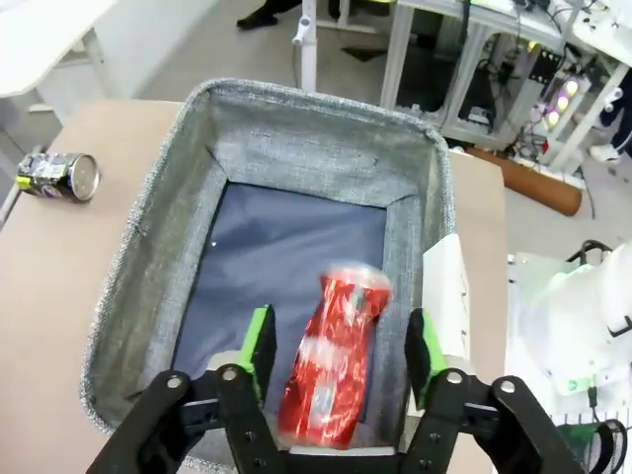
The range from the camera to the spot at pixel (x=520, y=407) is three inches.
The range from the camera to the spot at pixel (x=403, y=126) is twelve inches.
The range from the camera to the spot at pixel (x=150, y=139) is seventeen inches.
The range from the camera to the spot at pixel (x=164, y=312) is twelve inches.
The range from the camera to the spot at pixel (x=95, y=153) is seventeen inches.
The range from the camera to the spot at pixel (x=324, y=156) is fourteen inches.
From the lens, the spot at pixel (x=60, y=382) is about ten inches away.
